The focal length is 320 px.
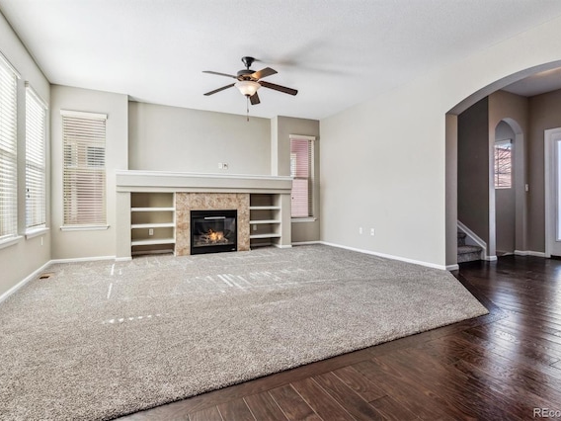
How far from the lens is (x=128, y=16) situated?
3418mm

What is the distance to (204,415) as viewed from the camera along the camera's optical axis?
4.94 ft

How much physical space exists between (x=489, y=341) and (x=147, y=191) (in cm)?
540

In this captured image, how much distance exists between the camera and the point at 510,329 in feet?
8.32

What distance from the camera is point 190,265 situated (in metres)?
5.12

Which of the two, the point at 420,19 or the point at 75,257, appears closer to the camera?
the point at 420,19

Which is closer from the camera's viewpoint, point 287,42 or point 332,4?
point 332,4

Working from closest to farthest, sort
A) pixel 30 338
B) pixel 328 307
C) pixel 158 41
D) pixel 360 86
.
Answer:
1. pixel 30 338
2. pixel 328 307
3. pixel 158 41
4. pixel 360 86

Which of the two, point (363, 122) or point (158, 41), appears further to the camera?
point (363, 122)

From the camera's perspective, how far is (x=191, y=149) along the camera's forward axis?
675 cm

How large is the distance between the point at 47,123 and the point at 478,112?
7597 mm

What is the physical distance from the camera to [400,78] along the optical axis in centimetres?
514

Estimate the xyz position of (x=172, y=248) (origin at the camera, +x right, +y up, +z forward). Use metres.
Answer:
(-2.25, -0.79, 6.56)

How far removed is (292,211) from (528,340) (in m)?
5.51

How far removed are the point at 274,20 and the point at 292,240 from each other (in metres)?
4.94

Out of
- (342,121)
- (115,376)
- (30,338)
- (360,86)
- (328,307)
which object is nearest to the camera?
(115,376)

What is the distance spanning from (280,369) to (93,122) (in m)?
5.67

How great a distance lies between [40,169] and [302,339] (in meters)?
4.79

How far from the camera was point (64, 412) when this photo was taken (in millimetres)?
1493

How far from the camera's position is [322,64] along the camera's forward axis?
4632 millimetres

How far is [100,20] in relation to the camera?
11.5 feet

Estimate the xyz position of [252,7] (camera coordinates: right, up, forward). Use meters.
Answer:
(-0.29, 2.09, 3.24)

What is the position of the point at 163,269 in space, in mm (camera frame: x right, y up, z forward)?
(-1796, -903, 4837)
